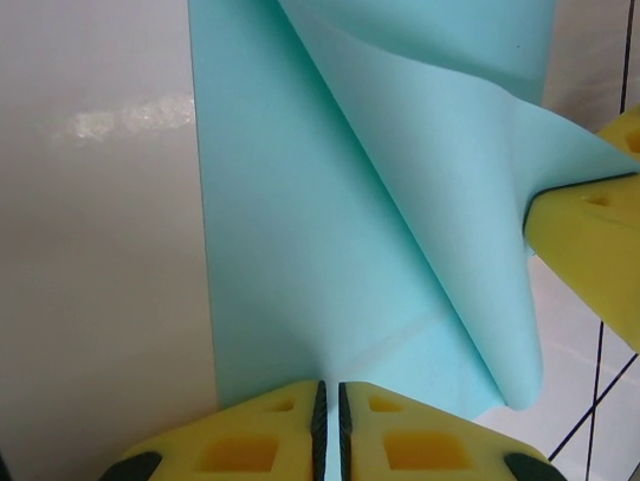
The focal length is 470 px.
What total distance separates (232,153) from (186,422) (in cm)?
4.4

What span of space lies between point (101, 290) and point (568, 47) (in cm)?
13.7

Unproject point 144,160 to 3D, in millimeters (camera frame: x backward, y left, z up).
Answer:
(-64, 24, 11)

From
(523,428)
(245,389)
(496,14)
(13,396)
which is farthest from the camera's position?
(523,428)

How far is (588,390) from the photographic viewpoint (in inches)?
7.98

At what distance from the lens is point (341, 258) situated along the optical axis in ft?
0.298

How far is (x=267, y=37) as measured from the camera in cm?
7.1

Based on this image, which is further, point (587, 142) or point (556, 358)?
point (556, 358)

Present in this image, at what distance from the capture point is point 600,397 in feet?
0.710

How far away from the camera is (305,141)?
0.079m

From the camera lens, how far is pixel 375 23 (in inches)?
3.31

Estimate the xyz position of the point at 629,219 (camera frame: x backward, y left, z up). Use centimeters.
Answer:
(-9.4, -6.4, 0.4)

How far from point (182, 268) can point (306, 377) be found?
3.6cm

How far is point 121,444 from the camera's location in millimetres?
71

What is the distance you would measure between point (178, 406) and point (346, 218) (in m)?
0.044

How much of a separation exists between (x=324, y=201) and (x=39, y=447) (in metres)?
0.056

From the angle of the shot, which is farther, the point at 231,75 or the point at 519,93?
the point at 519,93

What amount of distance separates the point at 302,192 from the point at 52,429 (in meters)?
0.051

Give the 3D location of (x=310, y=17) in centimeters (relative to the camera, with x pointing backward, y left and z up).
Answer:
(-6.7, 0.1, 3.3)

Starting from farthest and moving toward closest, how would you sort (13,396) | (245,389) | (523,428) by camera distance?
(523,428)
(245,389)
(13,396)

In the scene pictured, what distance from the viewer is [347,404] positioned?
80 millimetres

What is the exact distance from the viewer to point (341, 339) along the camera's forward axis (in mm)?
96

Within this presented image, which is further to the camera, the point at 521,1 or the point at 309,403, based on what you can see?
the point at 521,1
